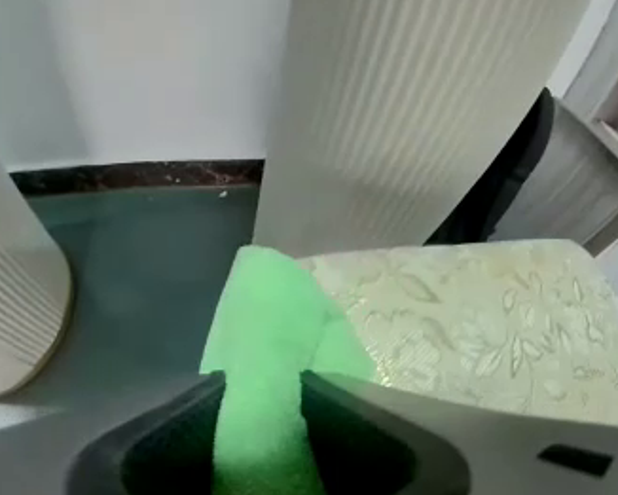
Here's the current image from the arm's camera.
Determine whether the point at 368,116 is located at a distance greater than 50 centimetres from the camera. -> no
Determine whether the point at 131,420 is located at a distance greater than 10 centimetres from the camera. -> no
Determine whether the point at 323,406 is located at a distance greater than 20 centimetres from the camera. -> no
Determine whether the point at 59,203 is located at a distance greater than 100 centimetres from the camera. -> no
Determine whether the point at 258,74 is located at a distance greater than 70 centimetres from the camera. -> no
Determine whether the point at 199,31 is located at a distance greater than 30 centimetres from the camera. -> yes
